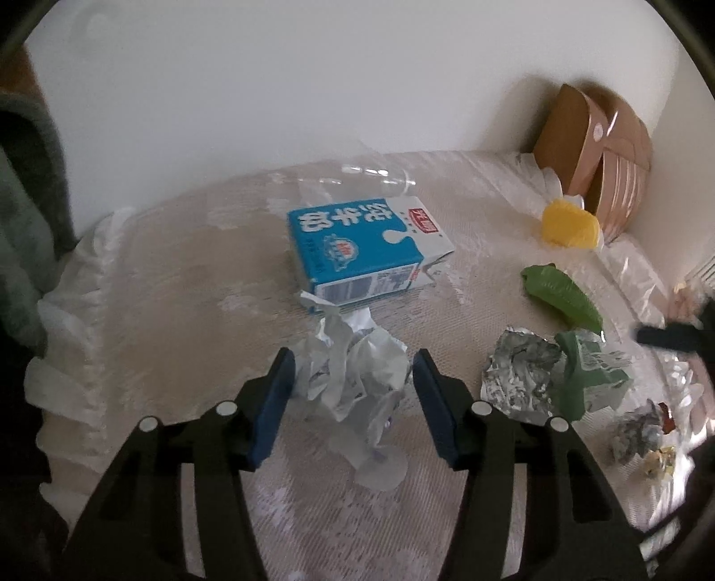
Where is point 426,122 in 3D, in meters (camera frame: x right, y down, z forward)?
(0.097, -0.221, 0.301)

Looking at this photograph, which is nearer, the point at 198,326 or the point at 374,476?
the point at 374,476

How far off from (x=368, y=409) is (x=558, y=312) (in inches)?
8.41

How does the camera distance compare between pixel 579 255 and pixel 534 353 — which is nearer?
pixel 534 353

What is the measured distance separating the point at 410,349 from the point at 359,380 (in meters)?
0.074

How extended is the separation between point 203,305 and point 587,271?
1.354ft

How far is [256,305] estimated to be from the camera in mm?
185

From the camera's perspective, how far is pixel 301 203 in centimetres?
24.8

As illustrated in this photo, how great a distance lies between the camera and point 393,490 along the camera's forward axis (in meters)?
0.127

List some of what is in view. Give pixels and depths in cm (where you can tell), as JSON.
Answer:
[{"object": "clear plastic bottle", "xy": [371, 177]}, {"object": "crumpled paper", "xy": [353, 371], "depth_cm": 11.4}, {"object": "milk carton", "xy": [367, 250], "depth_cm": 17.0}, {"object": "foil wrapper", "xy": [521, 373], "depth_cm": 17.4}, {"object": "lace tablecloth", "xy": [179, 286]}, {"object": "printed bag", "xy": [590, 376]}]

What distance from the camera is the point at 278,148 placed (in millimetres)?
262

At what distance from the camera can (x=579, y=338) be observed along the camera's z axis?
158 millimetres

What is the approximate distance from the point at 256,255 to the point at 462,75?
33.5cm

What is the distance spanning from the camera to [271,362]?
164 millimetres

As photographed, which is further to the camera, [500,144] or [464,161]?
[500,144]

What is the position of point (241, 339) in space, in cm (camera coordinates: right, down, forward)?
(-7.4, 3.2, 17.0)

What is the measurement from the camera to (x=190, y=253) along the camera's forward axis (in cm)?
20.4

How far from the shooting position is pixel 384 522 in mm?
115
